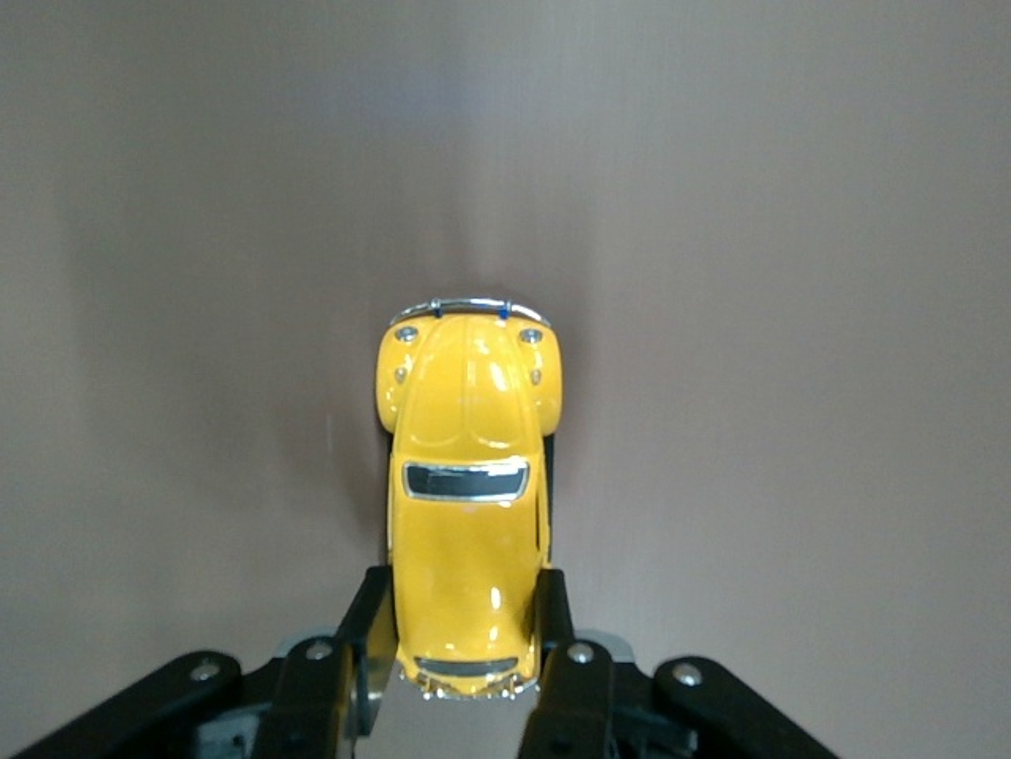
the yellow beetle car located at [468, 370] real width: 1.5 inches.
